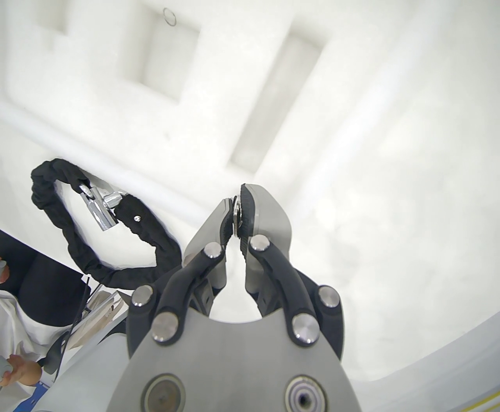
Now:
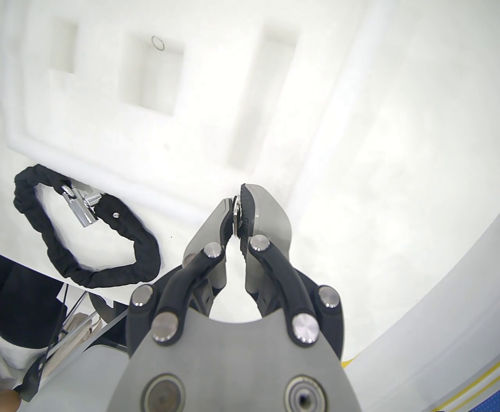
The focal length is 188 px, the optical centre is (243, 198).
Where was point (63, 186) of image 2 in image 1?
[81, 186]
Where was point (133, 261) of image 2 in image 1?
[154, 265]
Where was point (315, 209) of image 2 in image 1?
[366, 229]
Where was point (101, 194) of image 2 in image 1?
[122, 195]
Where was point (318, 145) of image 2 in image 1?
[386, 154]
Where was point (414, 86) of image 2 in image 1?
out of view
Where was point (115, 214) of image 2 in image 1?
[137, 218]
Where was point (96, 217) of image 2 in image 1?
[116, 220]
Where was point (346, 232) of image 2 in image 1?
[400, 258]
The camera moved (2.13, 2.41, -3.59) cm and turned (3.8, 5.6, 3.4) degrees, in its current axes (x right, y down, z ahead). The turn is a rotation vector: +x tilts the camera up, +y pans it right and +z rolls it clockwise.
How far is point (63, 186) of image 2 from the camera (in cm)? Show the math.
Same point in image 1: (81, 186)
Lens distortion: too large to triangulate
Estimated depth ≈ 21.6 cm
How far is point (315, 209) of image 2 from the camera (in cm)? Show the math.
Same point in image 1: (366, 229)
Lens distortion: too large to triangulate
Estimated depth ≈ 23.1 cm
